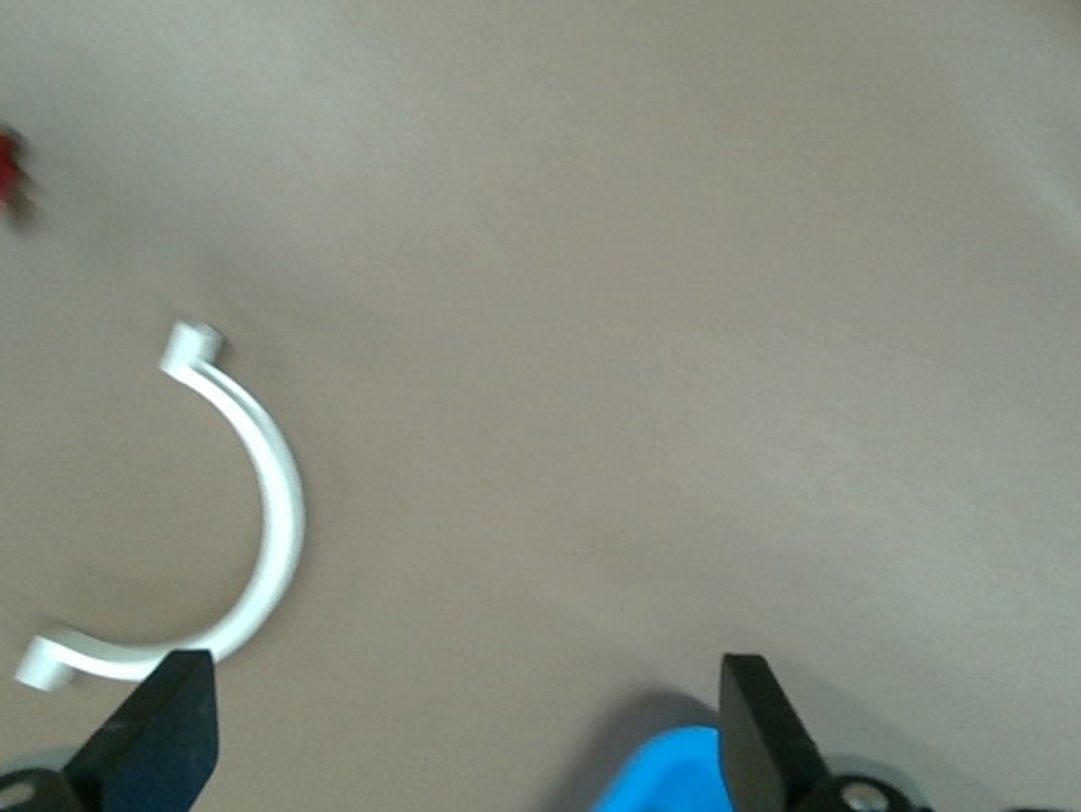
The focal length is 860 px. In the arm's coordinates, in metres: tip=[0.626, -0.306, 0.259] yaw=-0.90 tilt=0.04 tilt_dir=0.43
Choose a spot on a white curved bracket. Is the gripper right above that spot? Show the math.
White curved bracket: at (60, 652)
Spot straight below the gripper: (496, 475)
Error right in the image ≈ -0.218 m
Error up in the image ≈ -0.081 m
Image right, in the arm's axes = (cos(yaw), sin(yaw)) = (cos(-0.90), sin(-0.90)) = (0.622, -0.783)
Image up, in the arm's axes = (-sin(yaw), cos(yaw)) = (0.783, 0.622)
Move = error right * image right + error up * image up = -0.218 * (0.622, -0.783) + (-0.081) * (0.783, 0.622) = (-0.199, 0.120) m
Target = tip + move = (0.626, -0.306) + (-0.199, 0.120) = (0.427, -0.186) m
Length of the move = sqrt((-0.199)^2 + 0.120^2) = 0.232 m
Lined up (within 0.02 m)? 0.232 >= 0.02, so no
